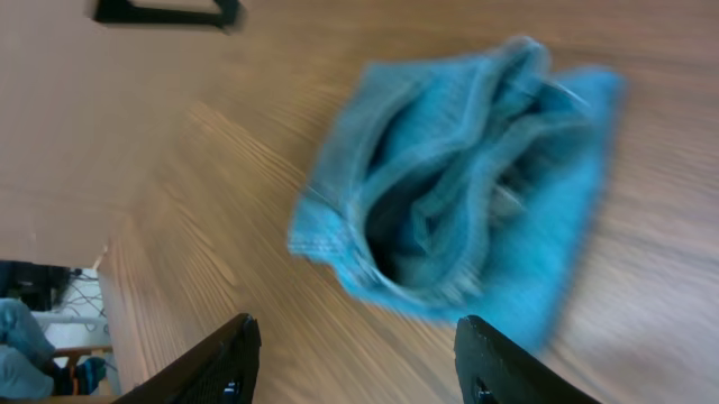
Q1. Does point (87, 83) lie beyond 40 cm of the camera? Return a boolean.
A1. true

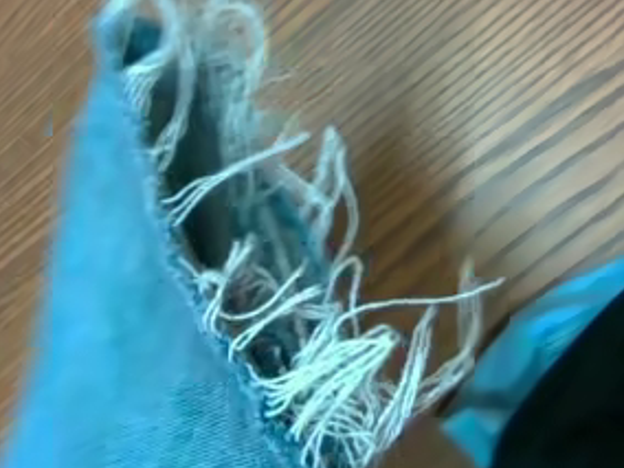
Q2. Does point (462, 168) lie beyond 10 cm of the camera? Return a boolean.
A2. true

